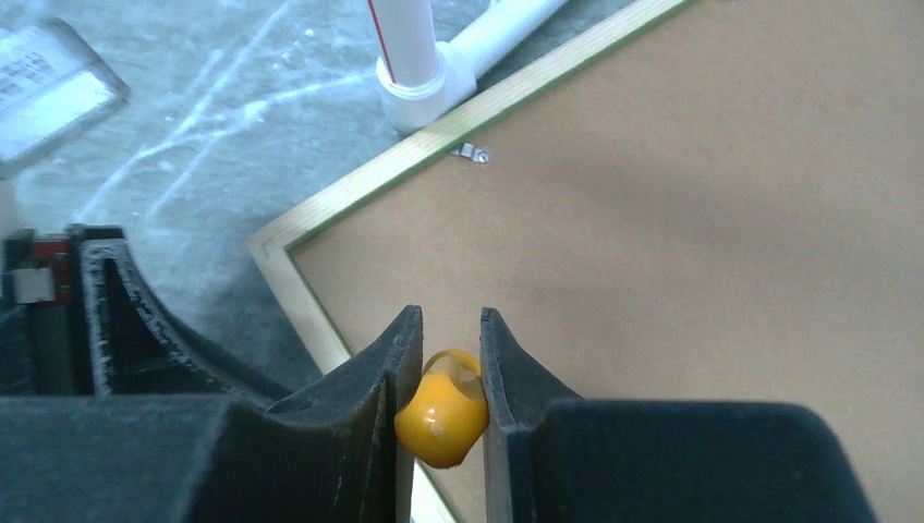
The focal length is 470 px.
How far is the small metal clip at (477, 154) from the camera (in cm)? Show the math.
Physical span ≈ 1.9 cm
Opposite edges: (456, 147), (489, 158)
Apparent span = √((489 - 456)² + (158 - 147)²) = 35 px
Distance from the camera = focal length × physical span / apparent span = 470 × 1.9 / 35 = 25.5 cm
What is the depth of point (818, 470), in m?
0.031
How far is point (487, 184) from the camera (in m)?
0.254
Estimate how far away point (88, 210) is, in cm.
25.4
